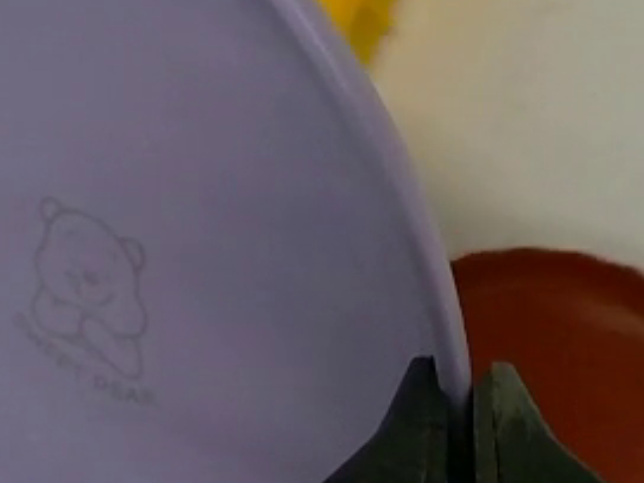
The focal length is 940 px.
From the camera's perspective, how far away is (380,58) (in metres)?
0.358

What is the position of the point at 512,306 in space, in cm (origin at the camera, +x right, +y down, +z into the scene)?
(6.6, 2.3, 31.9)

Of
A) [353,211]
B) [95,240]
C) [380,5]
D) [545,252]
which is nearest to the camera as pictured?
[353,211]

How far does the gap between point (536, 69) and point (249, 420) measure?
0.210m

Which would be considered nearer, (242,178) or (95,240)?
(242,178)

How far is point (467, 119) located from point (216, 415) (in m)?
0.198

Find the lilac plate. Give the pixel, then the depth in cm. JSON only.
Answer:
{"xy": [17, 140], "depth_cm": 17.5}

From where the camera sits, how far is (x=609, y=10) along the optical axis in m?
0.325

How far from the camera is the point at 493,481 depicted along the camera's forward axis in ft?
0.304

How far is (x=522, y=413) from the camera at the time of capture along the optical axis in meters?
0.114

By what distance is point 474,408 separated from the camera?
120 mm

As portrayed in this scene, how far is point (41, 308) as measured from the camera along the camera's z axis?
18.6 centimetres

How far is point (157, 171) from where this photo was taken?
0.161 meters

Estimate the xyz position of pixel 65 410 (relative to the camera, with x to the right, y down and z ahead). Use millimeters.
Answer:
(-49, 33, 192)

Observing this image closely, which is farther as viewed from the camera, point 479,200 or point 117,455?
point 479,200

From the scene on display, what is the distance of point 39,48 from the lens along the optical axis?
0.165 m

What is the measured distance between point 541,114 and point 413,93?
0.050 m
